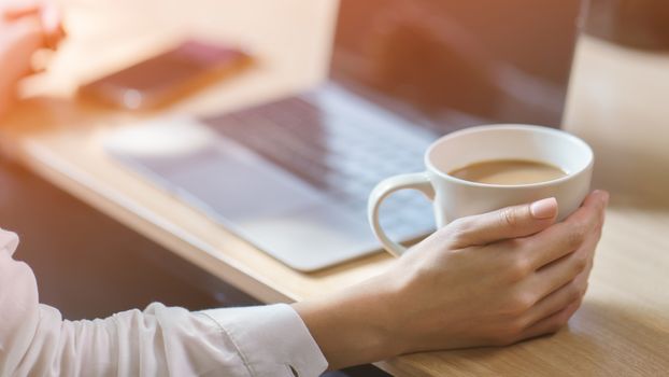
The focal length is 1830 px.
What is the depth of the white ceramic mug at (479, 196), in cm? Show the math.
Edges: (367, 206), (593, 158)
Actual size across the line of sight ~ 13.4 cm
Size in pixels = sqrt((593 - 367)**2 + (206 - 158)**2) = 231 px
Depth = focal length * actual size / size in pixels = 1830 * 13.4 / 231 = 106.2 cm
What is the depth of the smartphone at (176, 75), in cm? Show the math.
Edges: (77, 94), (253, 58)
Actual size across the line of sight ~ 13.7 cm
Size in pixels = sqrt((253 - 77)**2 + (94 - 58)**2) = 180 px
Depth = focal length * actual size / size in pixels = 1830 * 13.7 / 180 = 139.3 cm
